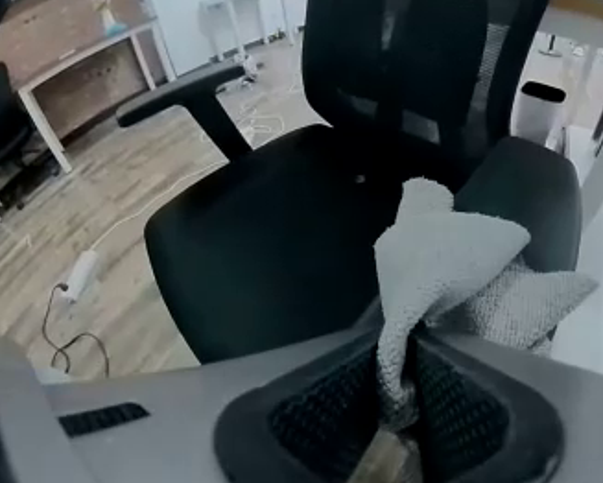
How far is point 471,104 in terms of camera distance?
29.6 centimetres

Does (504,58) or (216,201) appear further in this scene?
(216,201)

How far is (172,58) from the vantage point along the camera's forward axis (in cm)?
261.7

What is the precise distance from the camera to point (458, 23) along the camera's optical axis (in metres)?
0.249

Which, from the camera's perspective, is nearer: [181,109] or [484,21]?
[484,21]

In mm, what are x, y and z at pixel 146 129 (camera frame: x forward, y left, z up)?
(2107, 1261, 807)

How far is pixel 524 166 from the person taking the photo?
0.487ft

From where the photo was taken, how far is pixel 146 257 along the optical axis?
1.184 metres

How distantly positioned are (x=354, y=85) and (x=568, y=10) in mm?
387

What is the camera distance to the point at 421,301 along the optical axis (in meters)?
0.099

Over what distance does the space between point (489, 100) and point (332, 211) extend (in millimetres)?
285

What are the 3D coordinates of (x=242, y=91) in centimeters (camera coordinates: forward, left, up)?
(215.3, 54.2, 118.9)

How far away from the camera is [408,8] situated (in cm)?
29.4

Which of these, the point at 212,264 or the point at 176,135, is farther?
the point at 176,135

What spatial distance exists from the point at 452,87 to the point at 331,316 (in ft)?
1.138

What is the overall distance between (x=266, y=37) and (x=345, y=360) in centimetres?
418.3

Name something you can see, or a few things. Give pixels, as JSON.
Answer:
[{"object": "grey-white cloth", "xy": [447, 259]}]

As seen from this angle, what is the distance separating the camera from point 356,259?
0.376 m
